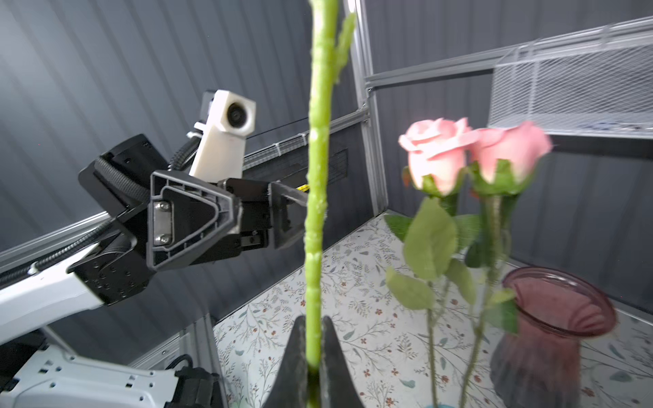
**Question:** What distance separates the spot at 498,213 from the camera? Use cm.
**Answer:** 19.4 cm

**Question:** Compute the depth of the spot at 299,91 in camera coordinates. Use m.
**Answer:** 0.680 m

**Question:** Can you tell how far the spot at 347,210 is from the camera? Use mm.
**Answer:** 904 mm

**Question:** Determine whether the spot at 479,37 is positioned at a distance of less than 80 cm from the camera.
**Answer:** yes

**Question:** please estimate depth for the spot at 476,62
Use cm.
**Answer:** 49.5 cm

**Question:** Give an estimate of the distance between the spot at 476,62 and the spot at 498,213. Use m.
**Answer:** 0.461 m

